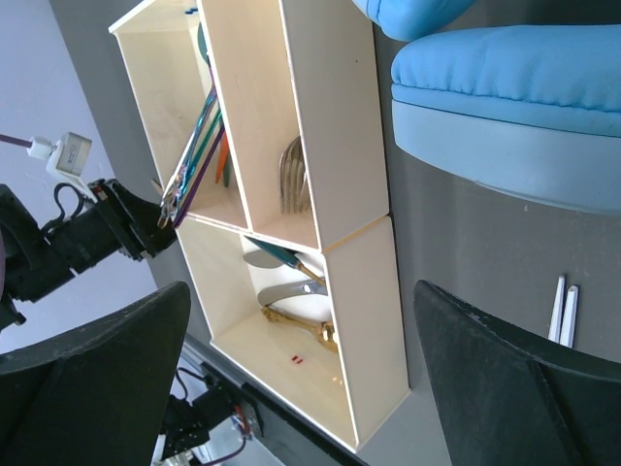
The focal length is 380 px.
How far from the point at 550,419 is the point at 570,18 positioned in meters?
0.169

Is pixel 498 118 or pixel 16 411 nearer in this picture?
pixel 16 411

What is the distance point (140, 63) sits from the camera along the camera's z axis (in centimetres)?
34.0

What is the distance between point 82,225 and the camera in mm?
406

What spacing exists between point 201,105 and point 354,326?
10.75 inches

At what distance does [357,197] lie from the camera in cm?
24.1

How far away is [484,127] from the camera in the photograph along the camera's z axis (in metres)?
0.114

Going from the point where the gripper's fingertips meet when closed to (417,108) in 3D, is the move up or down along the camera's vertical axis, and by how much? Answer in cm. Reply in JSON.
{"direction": "up", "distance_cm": 6.6}

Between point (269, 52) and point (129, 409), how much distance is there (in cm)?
23.8

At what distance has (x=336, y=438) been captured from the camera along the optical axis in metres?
0.294

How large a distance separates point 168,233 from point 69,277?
11.3 centimetres

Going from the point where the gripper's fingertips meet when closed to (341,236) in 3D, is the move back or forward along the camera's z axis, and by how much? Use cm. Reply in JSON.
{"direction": "forward", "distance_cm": 8.6}

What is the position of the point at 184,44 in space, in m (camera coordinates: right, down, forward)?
(-0.121, -0.186, 0.364)

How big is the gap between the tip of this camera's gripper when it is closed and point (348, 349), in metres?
0.124

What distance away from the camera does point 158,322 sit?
117 mm

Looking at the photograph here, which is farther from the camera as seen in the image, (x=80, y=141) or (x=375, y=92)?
(x=80, y=141)

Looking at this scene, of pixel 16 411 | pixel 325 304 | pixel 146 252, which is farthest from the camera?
pixel 146 252

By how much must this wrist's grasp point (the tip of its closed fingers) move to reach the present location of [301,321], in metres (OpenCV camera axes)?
(-0.006, 0.072, 0.262)

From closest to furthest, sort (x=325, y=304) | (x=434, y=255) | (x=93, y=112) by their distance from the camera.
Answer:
1. (x=434, y=255)
2. (x=325, y=304)
3. (x=93, y=112)

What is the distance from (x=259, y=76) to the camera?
10.19 inches

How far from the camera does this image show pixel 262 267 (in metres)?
0.424

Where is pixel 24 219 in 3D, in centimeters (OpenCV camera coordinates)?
(-28.3, -1.6, 37.2)

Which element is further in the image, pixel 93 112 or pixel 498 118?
pixel 93 112

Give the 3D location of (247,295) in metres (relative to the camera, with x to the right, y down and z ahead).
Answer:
(-0.076, 0.072, 0.463)

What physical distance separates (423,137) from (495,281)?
0.133 m

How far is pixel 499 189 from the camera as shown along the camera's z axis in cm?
12.3

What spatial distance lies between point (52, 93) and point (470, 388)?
2.877 ft
